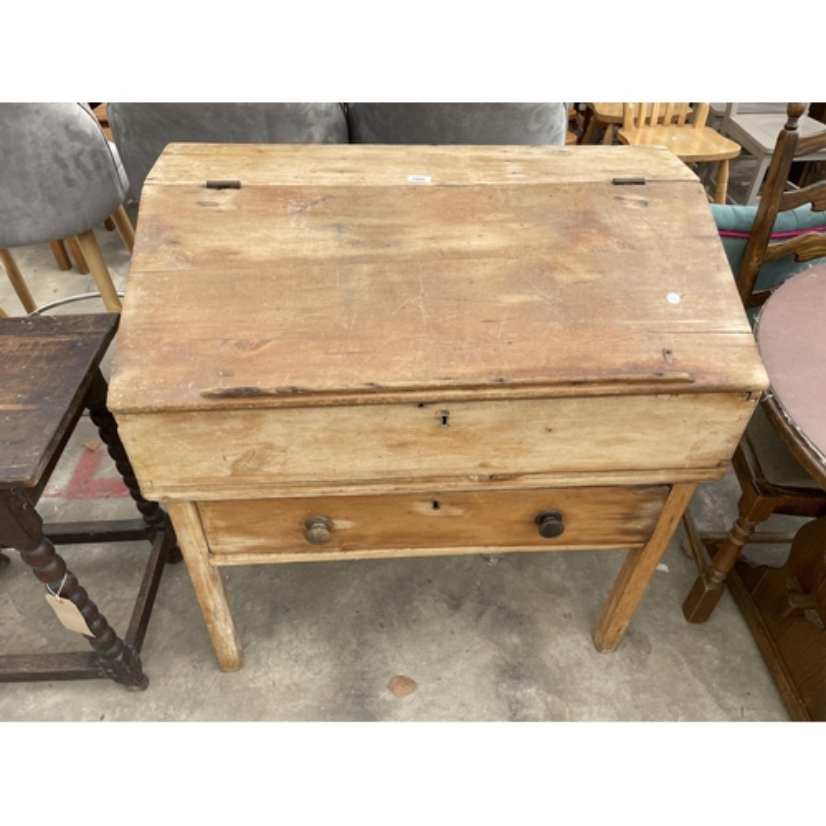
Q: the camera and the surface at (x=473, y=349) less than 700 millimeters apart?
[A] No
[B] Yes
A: A
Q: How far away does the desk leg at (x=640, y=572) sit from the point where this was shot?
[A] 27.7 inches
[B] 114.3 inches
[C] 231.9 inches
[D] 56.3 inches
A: D
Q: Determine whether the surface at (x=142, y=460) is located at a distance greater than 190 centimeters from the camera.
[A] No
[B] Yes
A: A
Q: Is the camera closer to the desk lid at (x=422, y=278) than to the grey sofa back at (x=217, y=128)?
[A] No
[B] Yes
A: B
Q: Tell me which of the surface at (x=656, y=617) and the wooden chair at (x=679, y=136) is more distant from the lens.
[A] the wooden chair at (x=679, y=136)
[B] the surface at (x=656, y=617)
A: A
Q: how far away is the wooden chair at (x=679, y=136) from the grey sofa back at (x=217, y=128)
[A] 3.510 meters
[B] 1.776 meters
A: B
